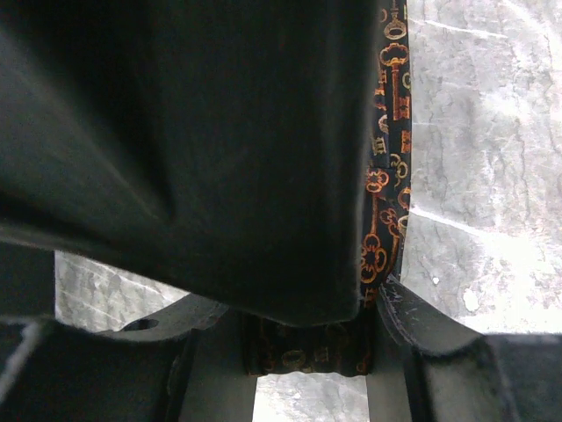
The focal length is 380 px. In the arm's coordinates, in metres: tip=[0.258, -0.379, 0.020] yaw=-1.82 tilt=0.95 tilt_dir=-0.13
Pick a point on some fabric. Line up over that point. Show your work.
Fabric: pixel (328, 347)
Spot straight below the gripper: (316, 257)
Gap right in the picture ≈ 0.012 m
Gap up in the picture ≈ -0.025 m
Picture right, in the arm's axes = (cos(yaw), sin(yaw)) = (cos(-1.82), sin(-1.82)) = (-0.247, -0.969)
Picture up, in the arm's axes = (-sin(yaw), cos(yaw)) = (0.969, -0.247)
Move = gap right × picture right + gap up × picture up = 0.012 × (-0.247, -0.969) + (-0.025) × (0.969, -0.247) = (-0.027, -0.005) m
New position = tip + move = (0.258, -0.379) + (-0.027, -0.005) = (0.231, -0.384) m
Distance to move = √((-0.027)² + (-0.005)²) = 0.027 m
Lined up before the move (within 0.02 m)? 0.027 ≥ 0.02, so no
